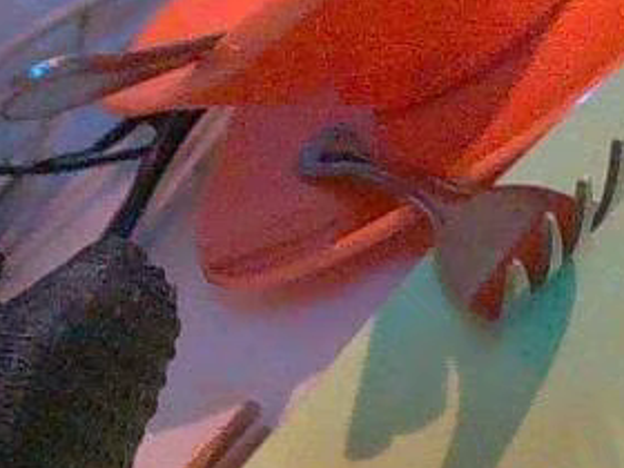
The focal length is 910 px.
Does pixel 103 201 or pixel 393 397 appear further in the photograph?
pixel 103 201

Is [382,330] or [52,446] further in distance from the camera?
[382,330]

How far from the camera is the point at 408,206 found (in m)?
0.182

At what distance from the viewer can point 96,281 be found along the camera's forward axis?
0.089 m

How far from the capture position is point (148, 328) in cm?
9.6

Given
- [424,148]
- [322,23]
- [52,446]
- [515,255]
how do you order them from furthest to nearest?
[424,148] → [322,23] → [515,255] → [52,446]

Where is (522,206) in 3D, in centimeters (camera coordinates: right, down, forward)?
(3.4, -0.4, 14.5)

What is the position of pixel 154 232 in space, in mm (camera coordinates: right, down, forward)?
(-62, 0, 369)

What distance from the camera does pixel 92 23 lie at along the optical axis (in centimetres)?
48.7

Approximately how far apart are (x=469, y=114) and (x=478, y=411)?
0.325 ft

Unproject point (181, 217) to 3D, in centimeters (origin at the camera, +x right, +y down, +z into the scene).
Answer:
(-5.0, -0.6, 35.6)

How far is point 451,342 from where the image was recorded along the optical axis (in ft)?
0.498

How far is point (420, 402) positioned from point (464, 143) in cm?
8.2

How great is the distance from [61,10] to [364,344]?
37.4cm

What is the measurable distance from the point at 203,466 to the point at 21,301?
13.0 cm

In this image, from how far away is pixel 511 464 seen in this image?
0.129 meters

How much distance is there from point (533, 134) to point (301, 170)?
95mm

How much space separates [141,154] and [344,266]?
0.256 meters

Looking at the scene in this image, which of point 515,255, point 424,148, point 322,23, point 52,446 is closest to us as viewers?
point 52,446

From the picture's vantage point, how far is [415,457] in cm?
14.2

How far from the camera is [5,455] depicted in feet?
0.224

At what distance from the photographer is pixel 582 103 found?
160mm
